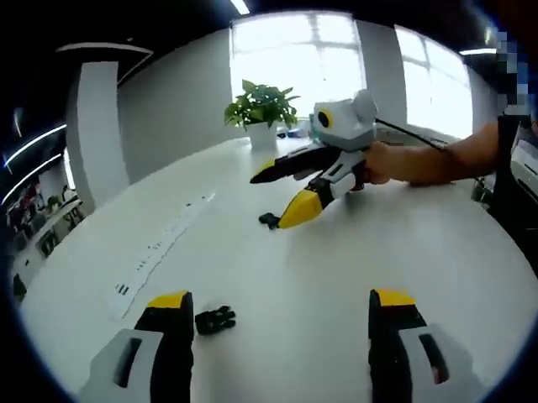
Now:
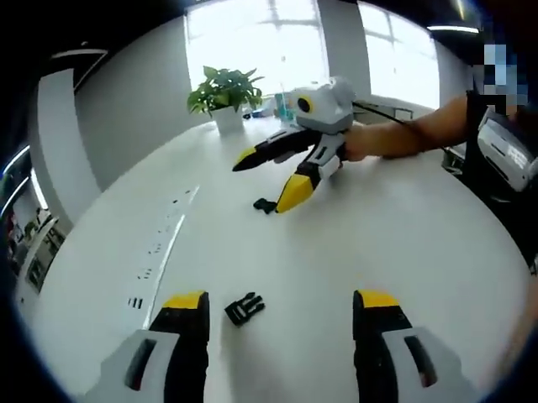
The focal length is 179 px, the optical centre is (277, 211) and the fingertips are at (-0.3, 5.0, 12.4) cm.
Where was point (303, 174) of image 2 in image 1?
[313, 190]
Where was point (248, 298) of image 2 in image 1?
[221, 312]
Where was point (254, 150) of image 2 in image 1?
[273, 164]
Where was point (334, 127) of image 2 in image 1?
[353, 143]
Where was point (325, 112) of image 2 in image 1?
[344, 126]
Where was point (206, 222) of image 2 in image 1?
[210, 228]
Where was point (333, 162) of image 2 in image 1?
[347, 180]
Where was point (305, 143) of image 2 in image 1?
[326, 161]
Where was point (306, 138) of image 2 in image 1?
[327, 156]
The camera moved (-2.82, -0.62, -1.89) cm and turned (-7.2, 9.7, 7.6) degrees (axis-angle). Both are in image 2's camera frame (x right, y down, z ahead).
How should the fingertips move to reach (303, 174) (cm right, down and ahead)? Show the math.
Same point in image 1: (313, 190)
Lens distortion: small
Without the rotation = (313, 190) rotated by (7.2, -9.7, -7.6) degrees = (278, 165)
Parallax in x = 278 − 303 = -25 px
Pixels from centre = 278 − 277 = 1 px
Depth = (focal length × move right − pixels from centre × move ahead) / parallax = (179 × (-2.82) − 1 × (-1.89)) / (-25) = (-504.78 − (-1.89)) / (-25) = -502.89 / (-25) = 20.1 cm
Right of the camera ≈ 3.0 cm
Down from the camera ≈ -4.3 cm
Offset = (right, down, depth) − fingertips = (3.0, -4.3, 20.1) − (-0.3, 5.0, 12.4) = (3.3, -9.3, 7.7) cm
Between the fingers? no
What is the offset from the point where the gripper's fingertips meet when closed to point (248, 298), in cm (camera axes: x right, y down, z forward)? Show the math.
Same point in image 1: (221, 312)
Lens distortion: significant, but it mostly cancels in the depth
Without the rotation = (221, 312) rotated by (7.2, -9.7, -7.6) degrees = (203, 298)
Parallax in x = 203 − 248 = -45 px
Pixels from centre = 203 − 277 = -74 px
Depth = (focal length × move right − pixels from centre × move ahead) / parallax = (179 × (-2.82) − (-74) × (-1.89)) / (-45) = (-504.78 − 139.86) / (-45) = -644.64 / (-45) = 14.3 cm
Right of the camera ≈ -2.5 cm
Down from the camera ≈ 7.8 cm
Offset = (right, down, depth) − fingertips = (-2.5, 7.8, 14.3) − (-0.3, 5.0, 12.4) = (-2.2, 2.8, 1.9) cm
Between the fingers? no
